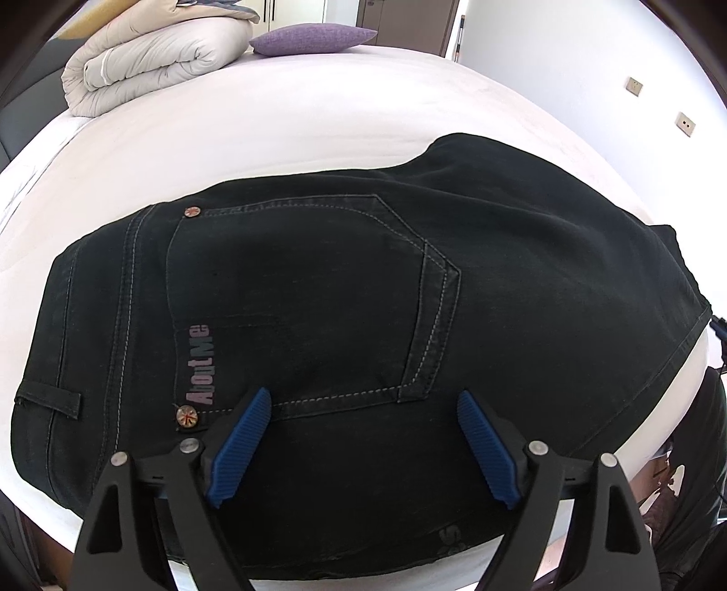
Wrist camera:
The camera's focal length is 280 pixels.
What's nearer the camera in this picture, the bed at 317,113 or the surface at 340,240? Tell me briefly. -> The surface at 340,240, I think.
What's nearer the camera in this picture, the surface at 145,326 or the surface at 414,231? Tell me briefly. -> The surface at 145,326, I think.
What's nearer the camera in this picture, the surface at 416,496 or the surface at 256,271? Tell me briefly. -> The surface at 416,496, I think.
Depth reading at the surface at 363,397? Answer in a sentence. -> I'd estimate 0.114 m.
